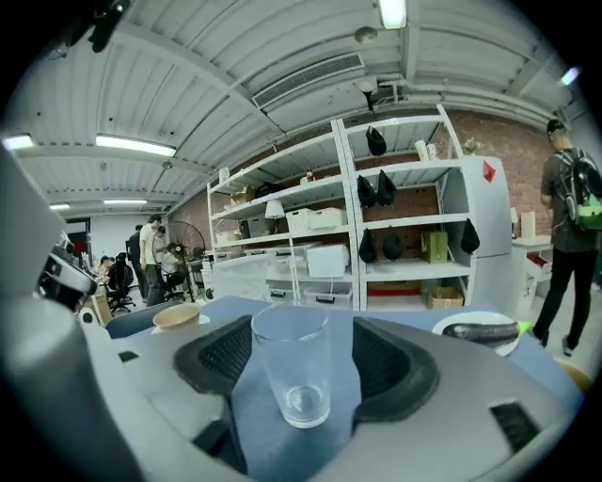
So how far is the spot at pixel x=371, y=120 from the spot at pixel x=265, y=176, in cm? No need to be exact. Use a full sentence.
The actual distance between the spot at pixel x=371, y=120 and the spot at pixel x=265, y=176 is close to 161 centimeters.
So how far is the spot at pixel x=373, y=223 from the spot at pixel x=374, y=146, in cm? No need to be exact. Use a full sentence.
The actual distance between the spot at pixel x=373, y=223 and the spot at pixel x=374, y=146 is close to 62 centimeters.
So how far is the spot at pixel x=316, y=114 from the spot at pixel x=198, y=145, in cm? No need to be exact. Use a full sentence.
The actual distance between the spot at pixel x=316, y=114 and the spot at pixel x=198, y=145 is close to 209 centimeters.
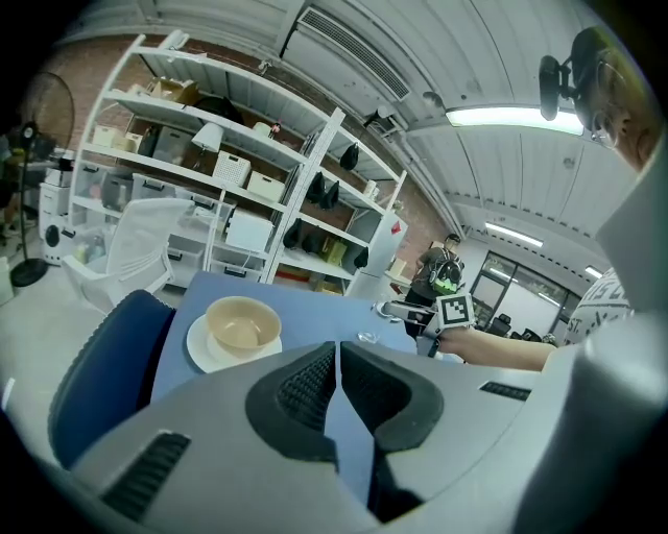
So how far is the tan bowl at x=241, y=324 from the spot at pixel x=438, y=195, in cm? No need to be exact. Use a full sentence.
The actual distance between the tan bowl at x=241, y=324 and the spot at pixel x=438, y=195 is close to 353 centimeters.
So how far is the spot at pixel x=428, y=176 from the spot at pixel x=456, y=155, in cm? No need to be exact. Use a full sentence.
The actual distance between the spot at pixel x=428, y=176 and the spot at pixel x=456, y=155 is close to 58 centimeters.
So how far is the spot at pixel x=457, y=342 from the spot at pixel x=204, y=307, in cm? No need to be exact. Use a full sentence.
The actual distance between the spot at pixel x=457, y=342 and the spot at pixel x=204, y=307 is close to 52 centimeters.
